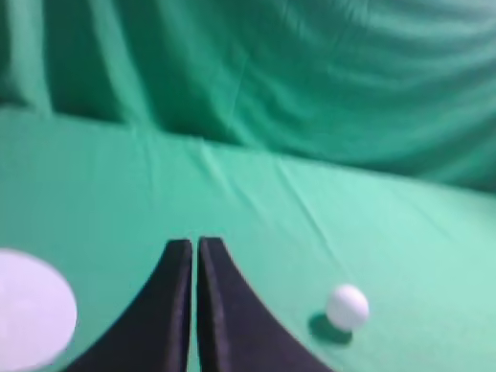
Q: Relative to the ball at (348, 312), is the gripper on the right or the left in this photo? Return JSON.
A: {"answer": "left"}
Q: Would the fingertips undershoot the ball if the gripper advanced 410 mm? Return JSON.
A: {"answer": false}
